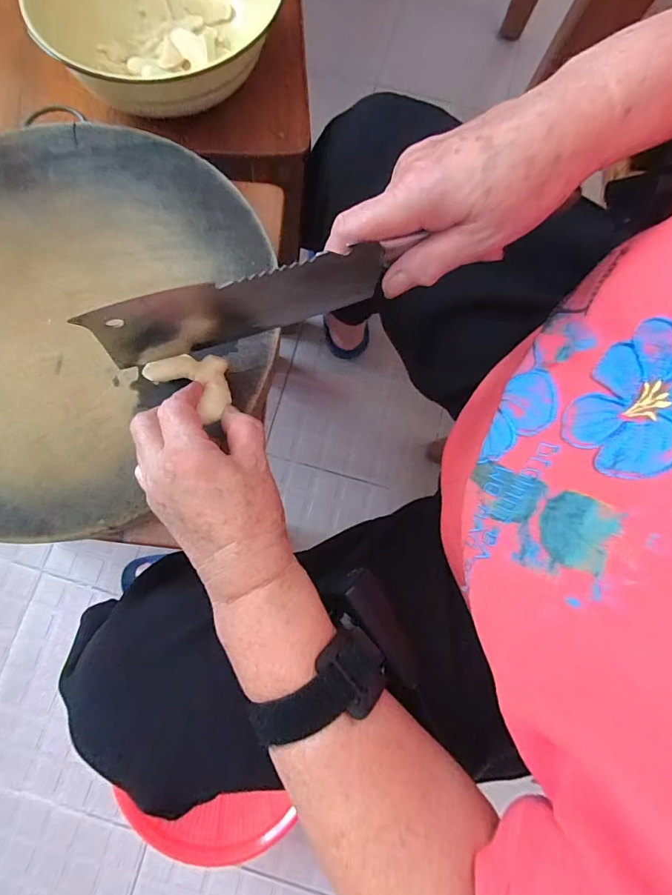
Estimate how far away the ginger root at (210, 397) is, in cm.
31.8
